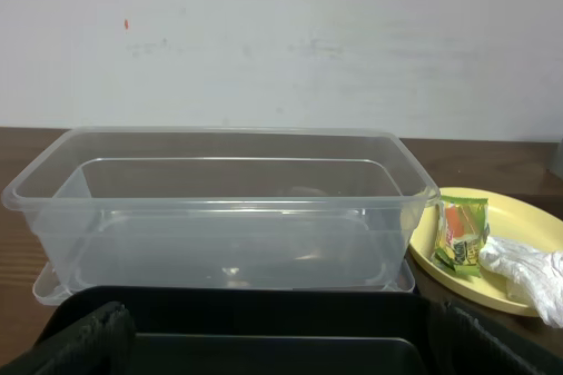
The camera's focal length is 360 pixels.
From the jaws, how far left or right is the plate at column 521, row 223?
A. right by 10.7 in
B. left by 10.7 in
A
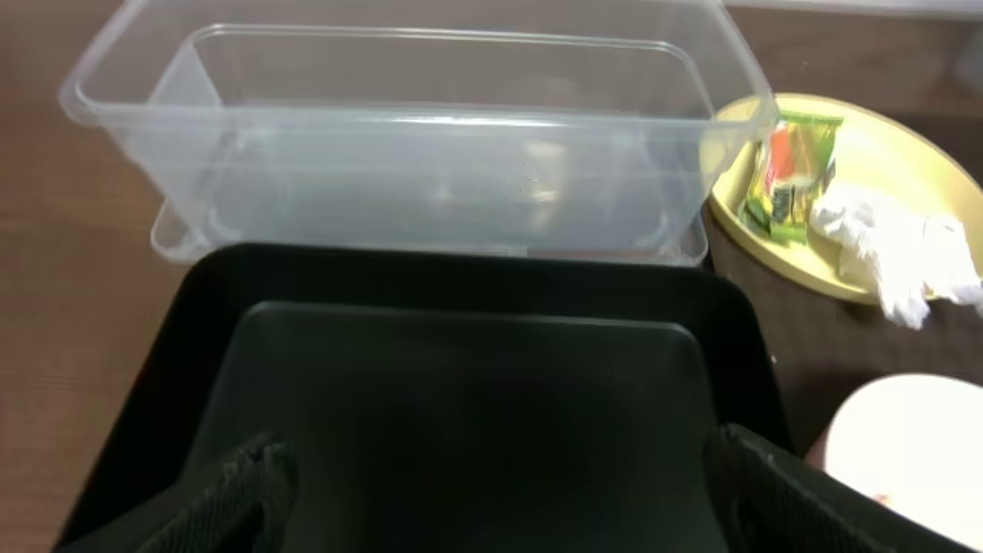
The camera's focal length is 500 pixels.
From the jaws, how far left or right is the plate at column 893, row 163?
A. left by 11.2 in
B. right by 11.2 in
B
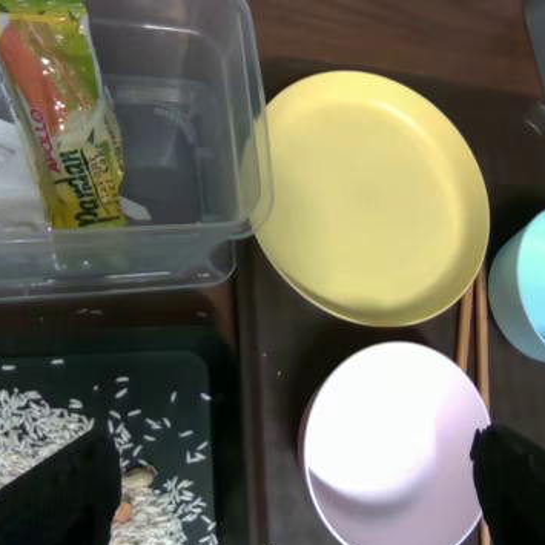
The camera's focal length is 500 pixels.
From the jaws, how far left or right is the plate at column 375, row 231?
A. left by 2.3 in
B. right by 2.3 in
B
